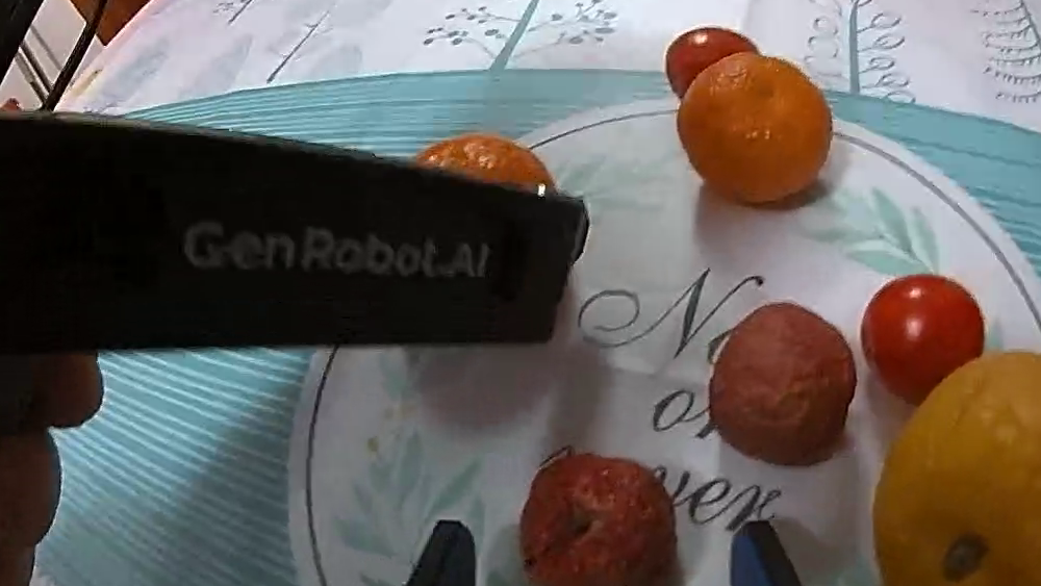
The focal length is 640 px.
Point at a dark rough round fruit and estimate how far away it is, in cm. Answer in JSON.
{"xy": [782, 383], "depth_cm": 11.3}
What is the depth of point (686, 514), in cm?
13.2
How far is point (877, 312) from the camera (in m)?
0.125
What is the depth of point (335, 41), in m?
0.255
